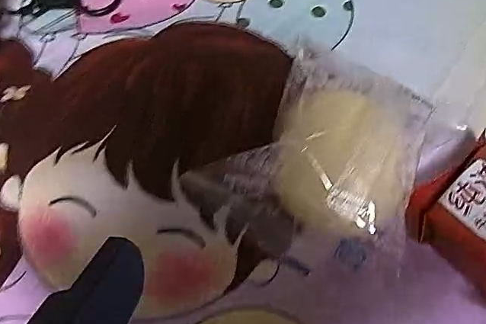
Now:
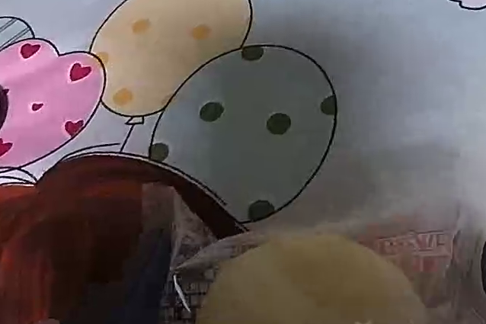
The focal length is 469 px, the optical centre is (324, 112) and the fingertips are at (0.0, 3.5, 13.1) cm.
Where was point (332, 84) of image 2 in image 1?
out of view
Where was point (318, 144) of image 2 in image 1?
[342, 25]
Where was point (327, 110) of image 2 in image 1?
[347, 8]
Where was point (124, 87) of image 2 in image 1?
out of view
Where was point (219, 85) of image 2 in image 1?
out of view
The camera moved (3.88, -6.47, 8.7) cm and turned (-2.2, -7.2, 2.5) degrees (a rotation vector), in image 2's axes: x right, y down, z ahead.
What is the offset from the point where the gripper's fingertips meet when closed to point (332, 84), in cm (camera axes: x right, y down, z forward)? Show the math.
Match in image 1: out of view, so can't triangulate
Depth ≈ 15.7 cm
Right of the camera = (x - centre x) · depth / focal length = (332 - 324) · 15.7 / 469 = 0.3 cm
Down from the camera = (y - centre y) · depth / focal length = (84 - 112) · 15.7 / 469 = -0.9 cm
Offset = (right, down, depth) - fingertips = (0.3, -0.9, 15.7) - (0.0, 3.5, 13.1) = (0.3, -4.4, 2.6) cm
Would the fingertips close on that exact spot? no
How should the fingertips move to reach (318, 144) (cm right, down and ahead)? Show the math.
Match in image 1: (342, 25)
Lens distortion: small
With the camera's turn undone = (342, 25) rotated by (2.2, 7.2, -2.5) degrees = (398, 3)
Parallax in y = 3 - 144 = -141 px
Pixels from centre = 3 - 112 = -109 px
Depth = (focal length · move down - pixels from centre · move ahead) / parallax = (469 · (-6.47) - (-109) · 8.7) / (-141) = (-3034.43 - (-948.3)) / (-141) = -2086.13 / (-141) = 14.8 cm
Right of the camera = (x - centre x) · depth / focal length = (318 - 324) · 14.8 / 469 = -0.2 cm
Down from the camera = (y - centre y) · depth / focal length = (144 - 112) · 14.8 / 469 = 1.0 cm
Offset = (right, down, depth) - fingertips = (-0.2, 1.0, 14.8) - (0.0, 3.5, 13.1) = (-0.2, -2.5, 1.7) cm
Would the fingertips close on that exact spot? no
